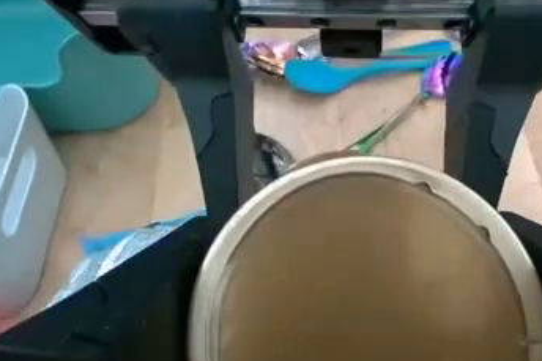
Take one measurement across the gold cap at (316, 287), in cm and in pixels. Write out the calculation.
Real size ≈ 5.5 cm
Edge pixels: (196, 287), (541, 287)
Apparent size = 541 - 196 = 345 px
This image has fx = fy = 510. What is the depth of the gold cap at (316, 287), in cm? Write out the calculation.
Distance = focal length · real size / apparent size = 510 · 5.5 / 345 = 8.1 cm
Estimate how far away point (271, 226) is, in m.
0.083
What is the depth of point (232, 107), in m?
0.138
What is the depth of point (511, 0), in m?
0.125
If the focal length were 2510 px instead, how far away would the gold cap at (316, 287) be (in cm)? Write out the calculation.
Distance = focal length · real size / apparent size = 2510 · 5.5 / 345 = 40.0 cm
